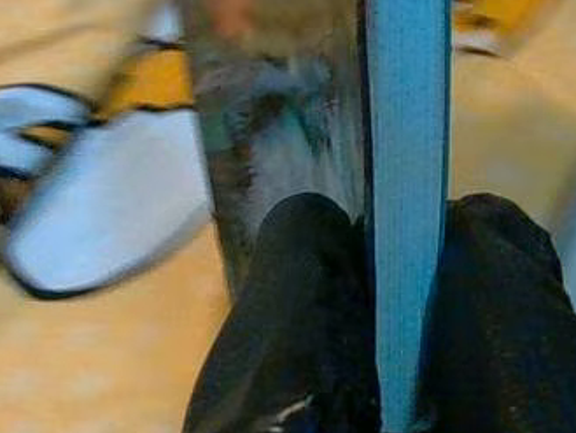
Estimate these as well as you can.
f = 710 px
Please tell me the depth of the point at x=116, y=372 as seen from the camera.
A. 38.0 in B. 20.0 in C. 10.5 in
C
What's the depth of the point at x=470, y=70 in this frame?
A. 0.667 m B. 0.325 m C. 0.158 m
B
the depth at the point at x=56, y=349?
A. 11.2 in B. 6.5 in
A
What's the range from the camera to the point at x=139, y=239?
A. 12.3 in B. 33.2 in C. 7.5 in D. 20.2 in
A
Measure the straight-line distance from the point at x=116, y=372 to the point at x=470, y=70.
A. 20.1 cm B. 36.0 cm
A
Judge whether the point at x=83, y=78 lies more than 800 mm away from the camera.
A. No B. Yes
A
